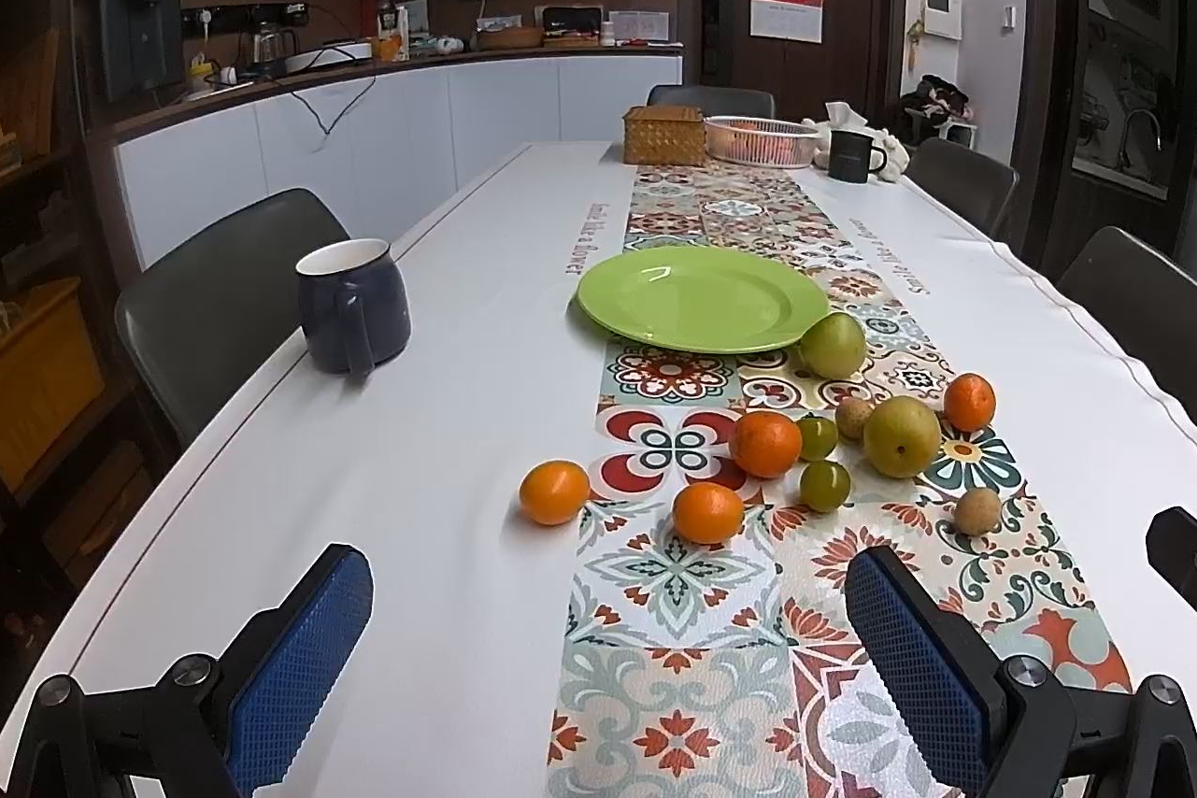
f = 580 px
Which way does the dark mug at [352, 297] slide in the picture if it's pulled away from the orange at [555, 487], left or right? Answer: left
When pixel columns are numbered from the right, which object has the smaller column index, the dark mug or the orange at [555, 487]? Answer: the orange
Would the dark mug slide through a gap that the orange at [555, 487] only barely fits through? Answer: no
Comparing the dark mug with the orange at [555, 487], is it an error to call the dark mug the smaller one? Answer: yes
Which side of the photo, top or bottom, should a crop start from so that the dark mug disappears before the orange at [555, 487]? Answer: top
